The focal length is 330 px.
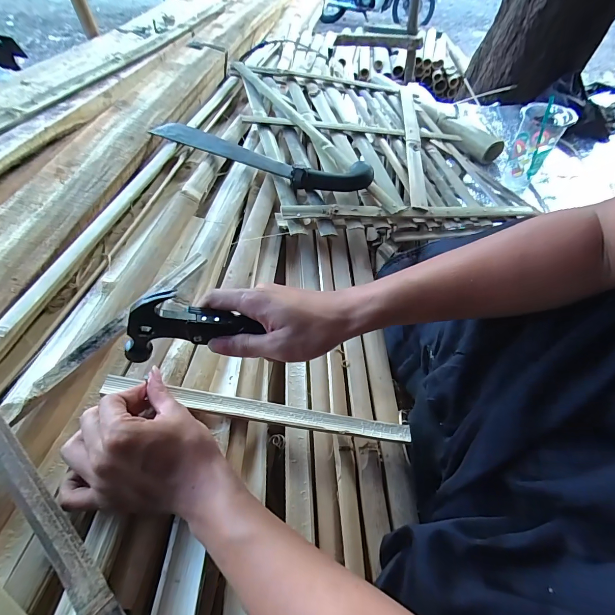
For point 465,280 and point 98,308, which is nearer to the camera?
point 465,280

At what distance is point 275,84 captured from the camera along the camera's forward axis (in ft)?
2.387

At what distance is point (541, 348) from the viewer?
0.310 metres

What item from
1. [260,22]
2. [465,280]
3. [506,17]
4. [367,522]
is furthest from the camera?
[260,22]

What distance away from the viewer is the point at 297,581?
0.210m

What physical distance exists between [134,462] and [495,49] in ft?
4.297

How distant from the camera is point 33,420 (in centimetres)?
28.4

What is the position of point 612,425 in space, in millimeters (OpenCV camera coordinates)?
(263, 102, 287)

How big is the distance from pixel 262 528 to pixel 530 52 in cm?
125.0

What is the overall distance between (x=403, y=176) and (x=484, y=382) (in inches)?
18.83

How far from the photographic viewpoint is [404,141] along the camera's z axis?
71.4 cm

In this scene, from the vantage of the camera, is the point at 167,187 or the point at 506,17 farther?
the point at 506,17

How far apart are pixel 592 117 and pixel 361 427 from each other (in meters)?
1.042

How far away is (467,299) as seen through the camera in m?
0.301

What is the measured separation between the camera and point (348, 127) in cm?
68.6

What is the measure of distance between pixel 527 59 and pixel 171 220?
107.5 centimetres

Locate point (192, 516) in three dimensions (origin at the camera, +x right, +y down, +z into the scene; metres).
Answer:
(-0.089, 0.162, 0.259)

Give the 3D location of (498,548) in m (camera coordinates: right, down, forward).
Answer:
(0.153, 0.193, 0.268)

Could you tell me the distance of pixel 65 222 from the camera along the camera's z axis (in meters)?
0.420

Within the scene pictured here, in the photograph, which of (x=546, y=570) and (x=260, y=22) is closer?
(x=546, y=570)

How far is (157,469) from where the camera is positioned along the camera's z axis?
0.260 meters

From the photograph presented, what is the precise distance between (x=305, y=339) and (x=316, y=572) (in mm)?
159

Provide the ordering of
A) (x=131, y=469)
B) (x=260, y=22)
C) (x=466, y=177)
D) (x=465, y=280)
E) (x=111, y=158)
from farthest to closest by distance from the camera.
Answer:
(x=260, y=22)
(x=466, y=177)
(x=111, y=158)
(x=465, y=280)
(x=131, y=469)
